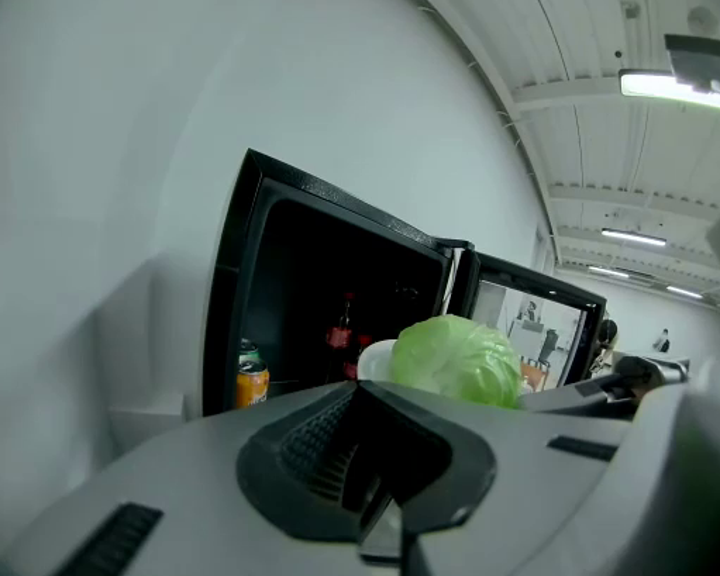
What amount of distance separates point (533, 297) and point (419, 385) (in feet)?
1.167

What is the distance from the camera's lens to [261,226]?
16.8 centimetres

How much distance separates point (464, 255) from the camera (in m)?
0.340

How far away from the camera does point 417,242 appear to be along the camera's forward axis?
0.305 metres

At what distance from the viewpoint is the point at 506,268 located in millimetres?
326

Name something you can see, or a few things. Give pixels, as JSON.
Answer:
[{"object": "cabbage", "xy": [458, 357]}]

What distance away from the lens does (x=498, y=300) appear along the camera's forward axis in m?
0.361

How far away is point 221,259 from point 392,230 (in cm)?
20.0

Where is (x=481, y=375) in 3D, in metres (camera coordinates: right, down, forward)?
(0.084, 0.061, 0.133)

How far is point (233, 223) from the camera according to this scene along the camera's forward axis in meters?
0.156

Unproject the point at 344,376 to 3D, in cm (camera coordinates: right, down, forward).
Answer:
(-3.2, 19.2, 44.2)

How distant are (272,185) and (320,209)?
0.053 m

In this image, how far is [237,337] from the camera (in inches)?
6.97

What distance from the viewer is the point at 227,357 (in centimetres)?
17.4
